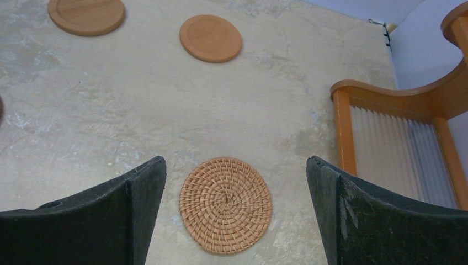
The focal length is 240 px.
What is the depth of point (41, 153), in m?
0.235
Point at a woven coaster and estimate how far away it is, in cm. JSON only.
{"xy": [224, 201], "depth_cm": 25.0}
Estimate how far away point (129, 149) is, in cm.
25.7
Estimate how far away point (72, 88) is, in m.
0.271
